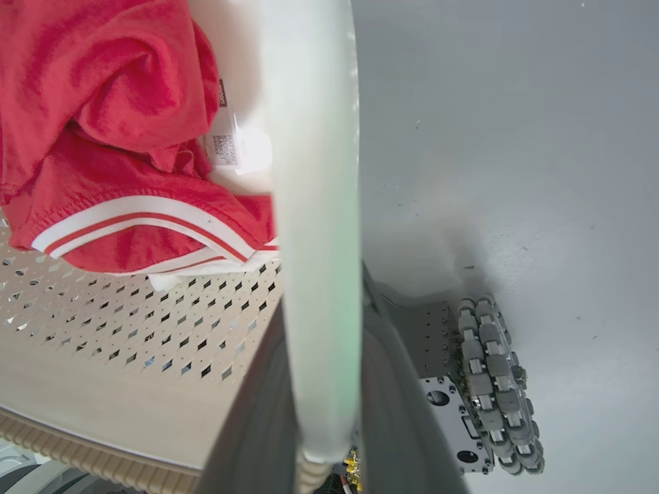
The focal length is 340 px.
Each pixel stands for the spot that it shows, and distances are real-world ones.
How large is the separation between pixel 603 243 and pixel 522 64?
0.232m

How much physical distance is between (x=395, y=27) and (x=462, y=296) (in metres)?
0.354

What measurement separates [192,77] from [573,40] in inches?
14.40

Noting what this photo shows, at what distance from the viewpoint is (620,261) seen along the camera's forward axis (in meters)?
0.407

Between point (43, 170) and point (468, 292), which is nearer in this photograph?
point (43, 170)

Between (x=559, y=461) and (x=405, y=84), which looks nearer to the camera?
(x=405, y=84)

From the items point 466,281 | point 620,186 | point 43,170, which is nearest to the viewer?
point 43,170

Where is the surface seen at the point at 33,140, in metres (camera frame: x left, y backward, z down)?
(0.161, -0.177, -0.058)

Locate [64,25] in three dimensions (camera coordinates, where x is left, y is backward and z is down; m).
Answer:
(0.130, -0.158, -0.110)

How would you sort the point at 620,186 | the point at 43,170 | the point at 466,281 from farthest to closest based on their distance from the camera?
the point at 466,281
the point at 620,186
the point at 43,170

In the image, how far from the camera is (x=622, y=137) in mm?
353

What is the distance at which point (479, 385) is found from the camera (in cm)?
34.9

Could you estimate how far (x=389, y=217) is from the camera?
469mm

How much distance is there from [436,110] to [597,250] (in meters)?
0.259

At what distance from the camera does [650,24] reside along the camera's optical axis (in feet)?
1.008

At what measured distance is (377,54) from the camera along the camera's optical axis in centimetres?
38.5

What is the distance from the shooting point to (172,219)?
0.217 m

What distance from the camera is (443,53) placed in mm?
367

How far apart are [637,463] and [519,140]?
57.5 cm

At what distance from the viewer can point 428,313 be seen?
480mm

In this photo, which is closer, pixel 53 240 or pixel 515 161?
pixel 53 240

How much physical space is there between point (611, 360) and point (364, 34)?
1.766 feet

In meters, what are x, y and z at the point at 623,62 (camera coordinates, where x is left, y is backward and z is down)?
(-0.291, -0.326, -0.183)
